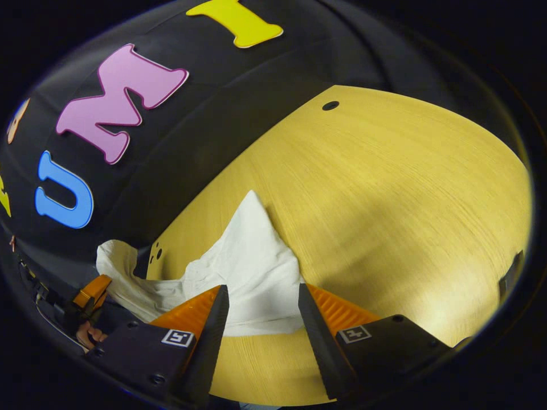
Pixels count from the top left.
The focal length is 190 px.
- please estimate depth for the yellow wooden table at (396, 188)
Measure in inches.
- 8.4 in
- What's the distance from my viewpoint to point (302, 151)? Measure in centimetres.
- 40.7 cm
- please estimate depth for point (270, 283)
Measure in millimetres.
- 220 mm
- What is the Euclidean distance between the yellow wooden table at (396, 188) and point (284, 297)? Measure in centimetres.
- 22.3 cm
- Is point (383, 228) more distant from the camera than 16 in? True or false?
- False
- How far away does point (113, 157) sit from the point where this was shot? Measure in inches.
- 14.8 in
